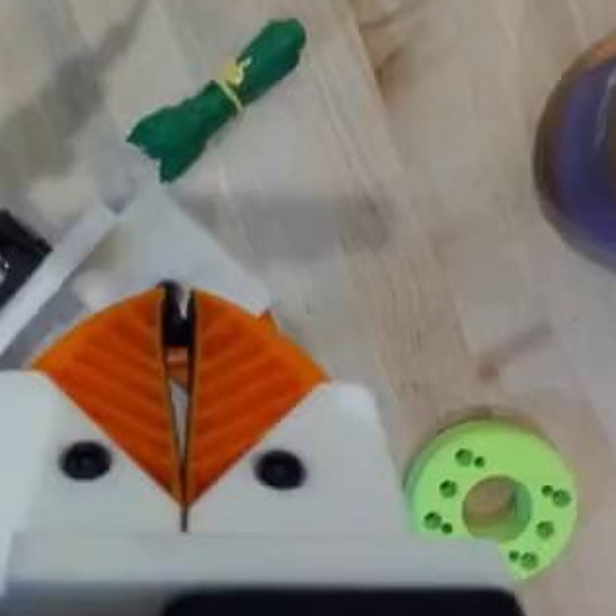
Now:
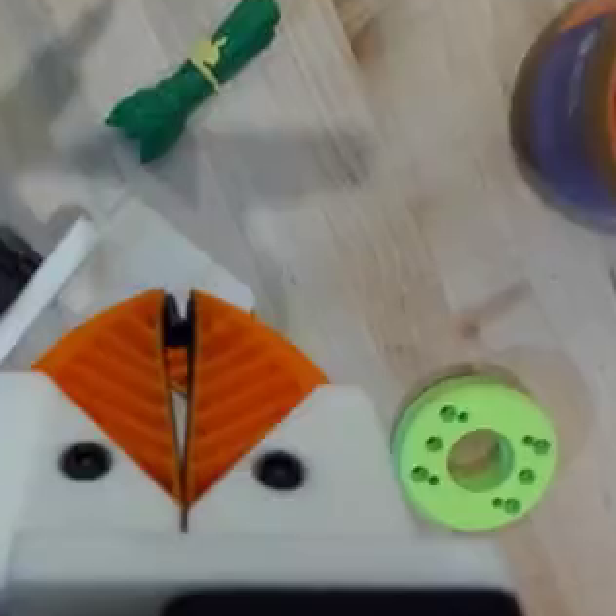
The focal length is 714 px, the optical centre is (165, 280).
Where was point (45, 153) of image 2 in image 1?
[63, 167]
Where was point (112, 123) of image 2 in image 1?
[133, 141]
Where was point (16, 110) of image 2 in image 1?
[38, 122]
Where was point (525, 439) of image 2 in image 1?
[544, 489]
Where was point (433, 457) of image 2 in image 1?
[447, 503]
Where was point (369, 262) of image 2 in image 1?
[386, 294]
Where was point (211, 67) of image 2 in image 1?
[234, 87]
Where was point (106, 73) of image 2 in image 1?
[129, 90]
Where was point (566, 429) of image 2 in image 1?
[587, 483]
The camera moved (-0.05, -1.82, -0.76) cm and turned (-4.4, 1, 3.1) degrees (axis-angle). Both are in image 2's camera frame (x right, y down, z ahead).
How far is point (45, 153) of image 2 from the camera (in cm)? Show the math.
In image 1: (63, 167)
Lens distortion: small
Corrected for the turn = (63, 167) rotated by (4.4, -1, -3.1) degrees = (41, 116)
Parallax in y = 116 - 153 = -37 px
Pixels from centre = 116 - 280 = -164 px
Depth = (focal length · move down - pixels from centre · move ahead) / parallax = (714 · (-1.82) - (-164) · (-0.76)) / (-37) = (-1299.48 - 124.64) / (-37) = -1424.12 / (-37) = 38.5 cm
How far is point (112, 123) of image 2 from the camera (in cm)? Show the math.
In image 1: (133, 141)
Lens distortion: small
Corrected for the turn = (133, 141) rotated by (4.4, -1, -3.1) degrees = (111, 85)
Parallax in y = 85 - 123 = -38 px
Pixels from centre = 85 - 280 = -195 px
Depth = (focal length · move down - pixels from centre · move ahead) / parallax = (714 · (-1.82) - (-195) · (-0.76)) / (-38) = (-1299.48 - 148.2) / (-38) = -1447.68 / (-38) = 38.1 cm
